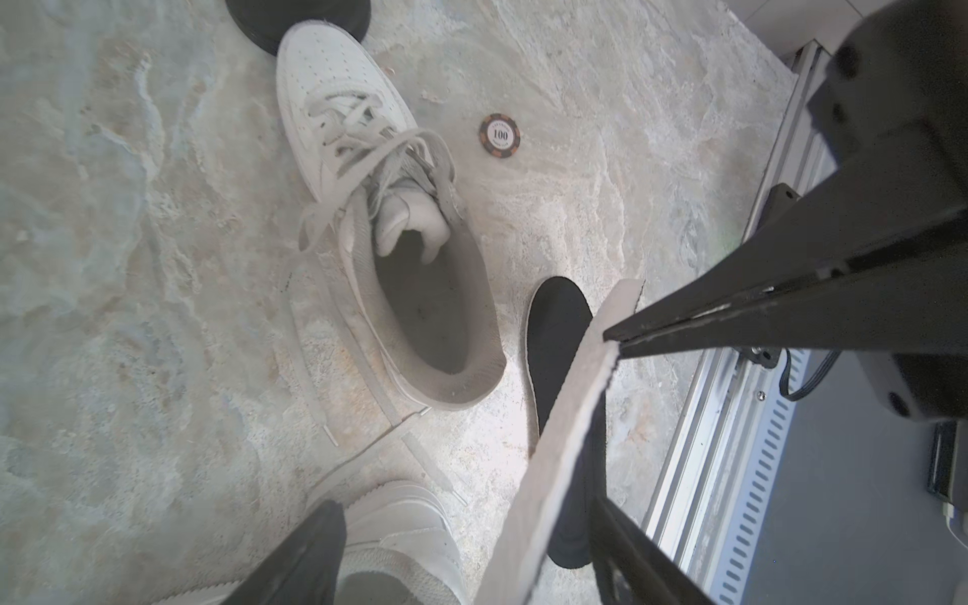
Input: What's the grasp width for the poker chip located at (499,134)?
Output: 39 mm
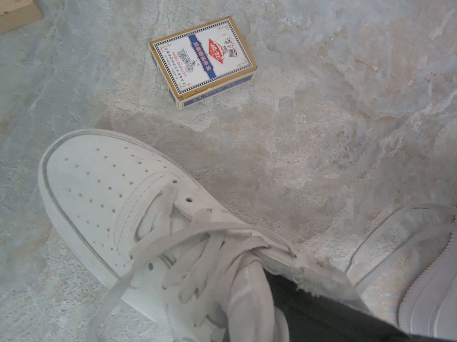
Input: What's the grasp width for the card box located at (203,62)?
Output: 85 mm
